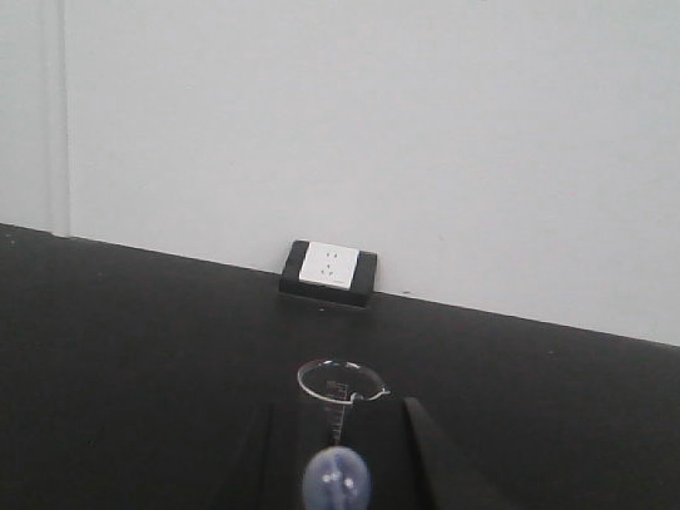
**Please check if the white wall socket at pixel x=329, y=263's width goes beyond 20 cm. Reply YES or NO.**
NO

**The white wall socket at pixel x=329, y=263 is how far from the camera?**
99.6 cm

